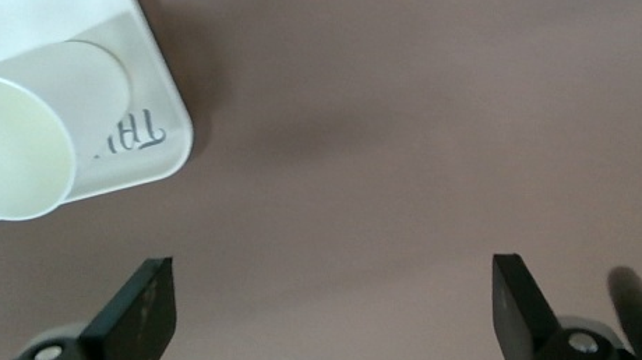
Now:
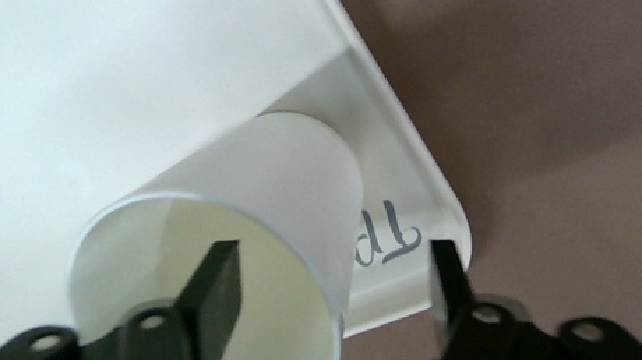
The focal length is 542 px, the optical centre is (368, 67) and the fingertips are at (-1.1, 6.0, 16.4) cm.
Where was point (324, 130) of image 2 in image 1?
[107, 58]
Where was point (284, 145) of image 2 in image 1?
[76, 63]
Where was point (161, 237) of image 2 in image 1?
out of view
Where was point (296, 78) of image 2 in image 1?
[92, 23]
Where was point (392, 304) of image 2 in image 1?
[140, 175]
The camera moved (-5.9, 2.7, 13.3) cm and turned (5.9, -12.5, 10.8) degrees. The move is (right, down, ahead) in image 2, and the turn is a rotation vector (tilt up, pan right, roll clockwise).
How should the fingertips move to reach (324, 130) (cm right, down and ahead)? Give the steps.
Same point in image 1: (107, 58)
Lens distortion: small
With the camera's turn undone = (107, 58) rotated by (-5.9, 12.5, -10.8) degrees = (247, 148)
Disparity in x = 247 - 324 = -77 px
Pixels from centre = 247 - 368 = -121 px
Depth = (focal length * move right - pixels from centre * move ahead) / disparity = (542 * (-5.9) - (-121) * 13.3) / (-77) = (-3197.8 - (-1609.3)) / (-77) = -1588.5 / (-77) = 20.6 cm
Right of the camera = (x - centre x) * depth / focal length = (324 - 368) * 20.6 / 542 = -1.7 cm
Down from the camera = (y - centre y) * depth / focal length = (130 - 67) * 20.6 / 542 = 2.4 cm
Offset = (right, down, depth) - fingertips = (-1.7, 2.4, 20.6) - (-1.1, 6.0, 16.4) = (-0.6, -3.6, 4.2) cm
Would closing now pinch that exact spot? no
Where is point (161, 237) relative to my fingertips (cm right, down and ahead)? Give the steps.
Same point in image 1: out of view, so can't triangulate
Depth by eye: about 17.0 cm
Right of the camera = (x - centre x) * depth / focal length = (161 - 368) * 17.0 / 542 = -6.5 cm
Down from the camera = (y - centre y) * depth / focal length = (237 - 67) * 17.0 / 542 = 5.3 cm
Offset = (right, down, depth) - fingertips = (-6.5, 5.3, 17.0) - (-1.1, 6.0, 16.4) = (-5.4, -0.7, 0.6) cm
Would closing now pinch that exact spot? no
